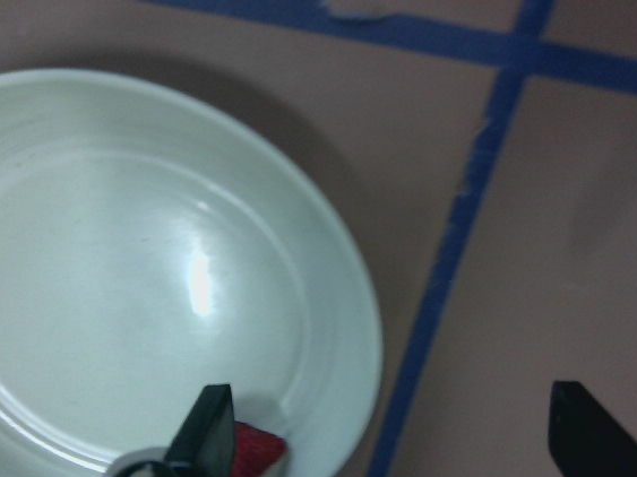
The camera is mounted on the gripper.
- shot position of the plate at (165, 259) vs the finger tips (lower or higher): higher
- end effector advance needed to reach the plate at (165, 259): 4 cm
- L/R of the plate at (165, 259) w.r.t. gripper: left
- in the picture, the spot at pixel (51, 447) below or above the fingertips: below
